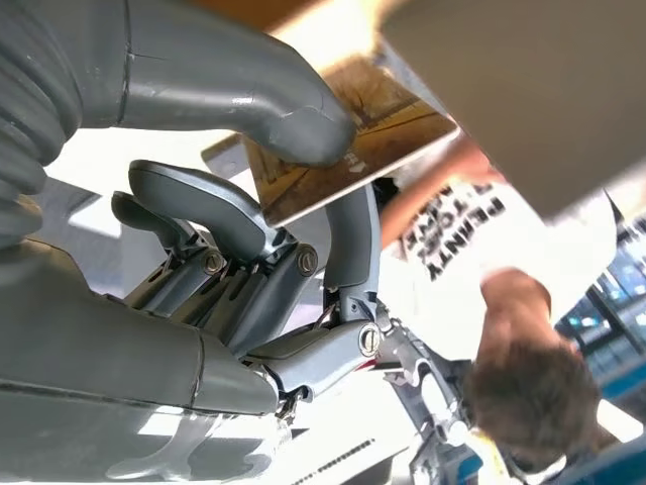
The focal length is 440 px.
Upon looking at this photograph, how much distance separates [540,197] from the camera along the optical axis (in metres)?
0.264

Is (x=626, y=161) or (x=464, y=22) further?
(x=464, y=22)

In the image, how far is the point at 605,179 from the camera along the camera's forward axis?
0.246m

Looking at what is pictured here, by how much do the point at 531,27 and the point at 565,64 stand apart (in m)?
0.045

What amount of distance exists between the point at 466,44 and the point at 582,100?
106 mm

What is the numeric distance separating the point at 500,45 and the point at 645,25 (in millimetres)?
90

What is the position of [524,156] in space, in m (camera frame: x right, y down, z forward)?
(0.133, -0.057, 0.280)

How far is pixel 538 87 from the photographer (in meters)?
0.292

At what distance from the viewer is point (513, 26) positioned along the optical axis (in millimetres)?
320

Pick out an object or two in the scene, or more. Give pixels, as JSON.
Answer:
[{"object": "room key card", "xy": [359, 136]}]

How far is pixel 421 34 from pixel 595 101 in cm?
15.8

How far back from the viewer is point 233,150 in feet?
1.451

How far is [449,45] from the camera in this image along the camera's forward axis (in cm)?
34.6

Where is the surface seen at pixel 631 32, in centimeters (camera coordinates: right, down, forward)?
(19.9, -13.5, 27.1)

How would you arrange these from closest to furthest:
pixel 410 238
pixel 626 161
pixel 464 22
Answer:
pixel 626 161
pixel 464 22
pixel 410 238

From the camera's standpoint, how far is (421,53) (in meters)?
0.358

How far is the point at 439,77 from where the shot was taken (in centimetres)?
34.0
